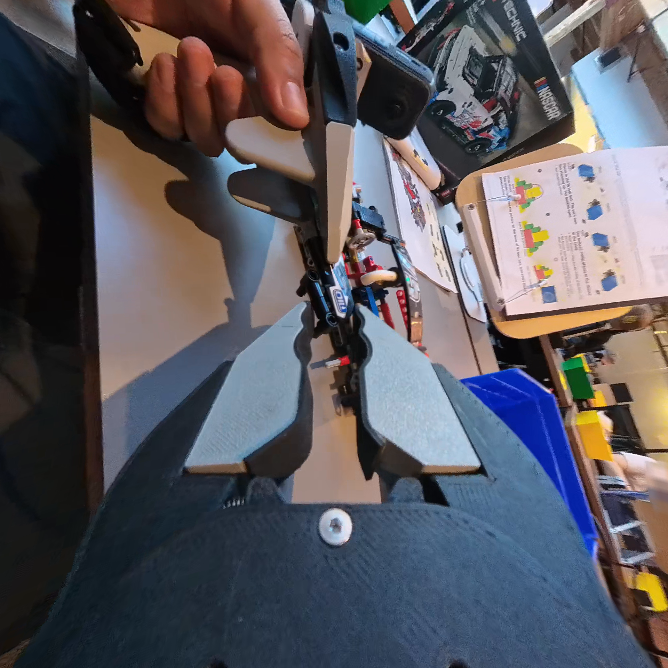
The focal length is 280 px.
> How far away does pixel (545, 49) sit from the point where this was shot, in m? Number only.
0.536
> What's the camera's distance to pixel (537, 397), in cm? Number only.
47.1
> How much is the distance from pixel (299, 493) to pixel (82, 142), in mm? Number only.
233
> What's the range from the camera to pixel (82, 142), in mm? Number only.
147
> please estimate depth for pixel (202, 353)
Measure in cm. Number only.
15.9
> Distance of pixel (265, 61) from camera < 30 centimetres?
yes
